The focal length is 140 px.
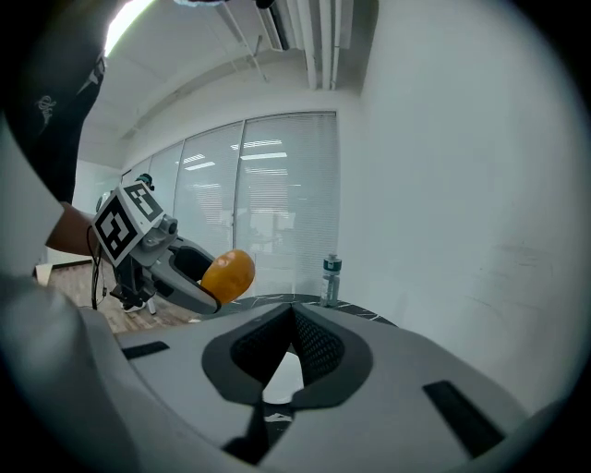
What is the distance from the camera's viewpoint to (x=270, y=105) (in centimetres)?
129.2

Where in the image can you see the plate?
[283, 375]

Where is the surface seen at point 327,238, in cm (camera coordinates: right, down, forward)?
(30.1, 3.9, 128.8)

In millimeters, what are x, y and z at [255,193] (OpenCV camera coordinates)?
(-415, -427, 1385)

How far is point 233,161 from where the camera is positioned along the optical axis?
4.631 feet

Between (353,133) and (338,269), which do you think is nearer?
(338,269)

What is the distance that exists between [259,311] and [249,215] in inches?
55.63

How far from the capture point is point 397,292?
627 mm

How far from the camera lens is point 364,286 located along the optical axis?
1105 mm

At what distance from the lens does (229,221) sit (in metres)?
1.446

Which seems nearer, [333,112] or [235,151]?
[333,112]

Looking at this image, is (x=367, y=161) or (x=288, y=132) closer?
(x=367, y=161)

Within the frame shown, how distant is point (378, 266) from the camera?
0.922m

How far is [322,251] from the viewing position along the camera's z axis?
51.25 inches

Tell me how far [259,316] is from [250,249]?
4.646 ft

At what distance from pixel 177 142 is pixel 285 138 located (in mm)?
1838

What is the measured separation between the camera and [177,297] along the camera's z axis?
0.120 metres

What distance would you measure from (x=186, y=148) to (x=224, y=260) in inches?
95.49
